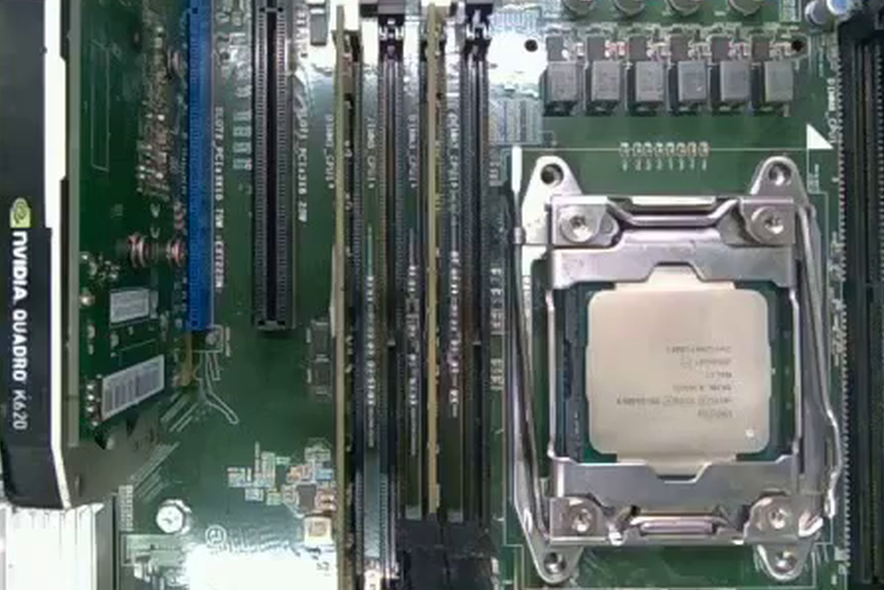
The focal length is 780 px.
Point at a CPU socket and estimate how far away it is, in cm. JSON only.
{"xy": [669, 353], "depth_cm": 18.4}
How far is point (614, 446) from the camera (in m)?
0.184
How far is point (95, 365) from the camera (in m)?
0.128
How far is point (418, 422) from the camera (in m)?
0.189
